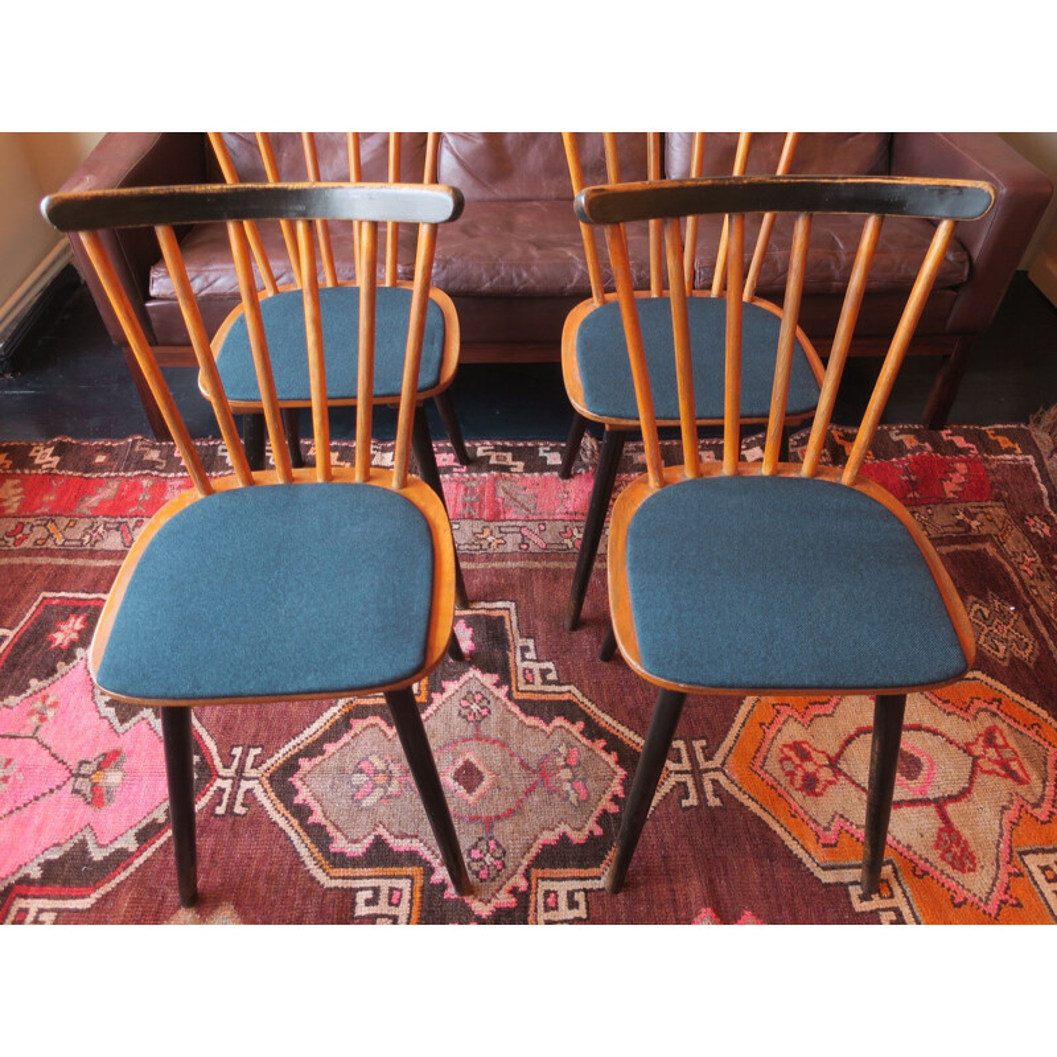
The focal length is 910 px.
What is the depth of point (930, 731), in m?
1.340
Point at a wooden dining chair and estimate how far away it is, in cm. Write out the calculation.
Position in the image: (282, 527)
Edges: (192, 903), (266, 189)
Apparent span = sqrt((266 - 192)**2 + (903 - 189)**2) = 718 px
Real span ~ 75.8 cm
Depth = focal length * real span / apparent span = 910 * 75.8 / 718 = 96.1 cm
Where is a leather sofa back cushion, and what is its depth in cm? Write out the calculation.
Position in the image: (770, 148)
Edges: (665, 153), (889, 153)
Apparent span = 889 - 665 = 224 px
Real span ~ 48.5 cm
Depth = focal length * real span / apparent span = 910 * 48.5 / 224 = 197.0 cm
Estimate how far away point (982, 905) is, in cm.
117.4
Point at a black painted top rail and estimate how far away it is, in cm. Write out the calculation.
Position in the image: (788, 196)
Edges: (578, 200), (994, 196)
Apparent span = sqrt((994 - 578)**2 + (200 - 196)**2) = 416 px
Real span ~ 42.6 cm
Depth = focal length * real span / apparent span = 910 * 42.6 / 416 = 93.2 cm
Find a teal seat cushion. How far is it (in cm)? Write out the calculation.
Position in the image: (782, 588)
Edges: (626, 556), (951, 625)
Apparent span = sqrt((951 - 626)**2 + (625 - 556)**2) = 332 px
Real span ~ 34.9 cm
Depth = focal length * real span / apparent span = 910 * 34.9 / 332 = 95.7 cm
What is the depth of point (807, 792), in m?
1.280
